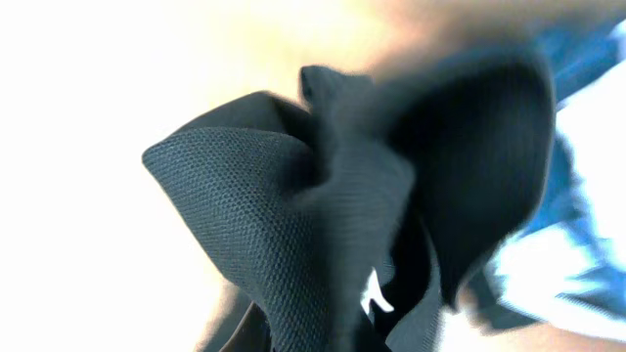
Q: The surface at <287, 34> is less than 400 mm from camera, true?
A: Yes
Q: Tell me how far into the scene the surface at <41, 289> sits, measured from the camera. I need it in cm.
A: 20 cm
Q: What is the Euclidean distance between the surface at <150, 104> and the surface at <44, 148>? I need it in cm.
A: 7 cm
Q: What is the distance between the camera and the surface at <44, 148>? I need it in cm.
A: 21 cm
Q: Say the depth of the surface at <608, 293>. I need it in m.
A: 0.26 m
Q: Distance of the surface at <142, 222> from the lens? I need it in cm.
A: 22 cm
